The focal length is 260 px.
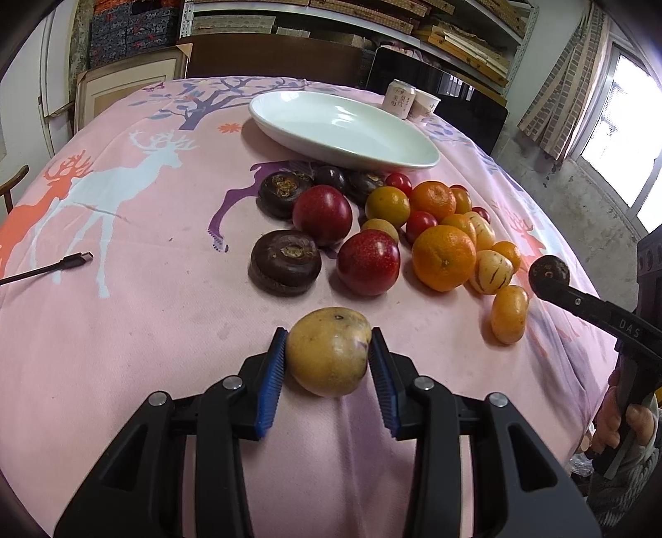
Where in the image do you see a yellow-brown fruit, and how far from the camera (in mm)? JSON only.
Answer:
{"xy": [329, 352], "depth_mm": 94}

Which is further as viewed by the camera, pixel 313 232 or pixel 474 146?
pixel 474 146

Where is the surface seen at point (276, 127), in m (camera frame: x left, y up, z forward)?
(0.048, 0.137, 0.209)

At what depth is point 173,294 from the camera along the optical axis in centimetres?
12.5

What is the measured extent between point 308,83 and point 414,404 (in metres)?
0.695

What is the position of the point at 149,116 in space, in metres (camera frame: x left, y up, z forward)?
(0.274, 0.240, 0.265)

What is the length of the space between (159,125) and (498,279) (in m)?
0.427

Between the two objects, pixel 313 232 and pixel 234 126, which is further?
pixel 234 126

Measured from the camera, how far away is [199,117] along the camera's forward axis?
0.283m

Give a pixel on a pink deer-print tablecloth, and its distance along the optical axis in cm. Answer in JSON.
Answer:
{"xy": [137, 331], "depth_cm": 10.5}

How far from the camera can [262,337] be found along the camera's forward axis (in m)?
0.126

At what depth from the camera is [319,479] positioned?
8.6 centimetres

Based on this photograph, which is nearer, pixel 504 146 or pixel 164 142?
pixel 164 142

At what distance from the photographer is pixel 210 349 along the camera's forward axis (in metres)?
0.114

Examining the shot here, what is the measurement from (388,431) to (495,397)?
0.065 meters

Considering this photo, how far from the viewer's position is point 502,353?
15.1 cm

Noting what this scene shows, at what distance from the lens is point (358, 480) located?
0.289 feet

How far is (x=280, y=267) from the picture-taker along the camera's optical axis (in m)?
0.136

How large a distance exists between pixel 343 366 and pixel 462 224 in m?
0.160
